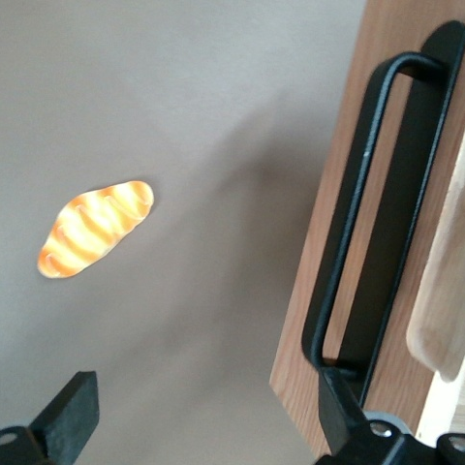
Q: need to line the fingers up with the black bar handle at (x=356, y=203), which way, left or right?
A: Right.
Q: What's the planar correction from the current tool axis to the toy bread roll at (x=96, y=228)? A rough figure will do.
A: Left 121 mm / up 28 mm.
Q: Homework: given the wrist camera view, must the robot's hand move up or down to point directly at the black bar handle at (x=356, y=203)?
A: Up.
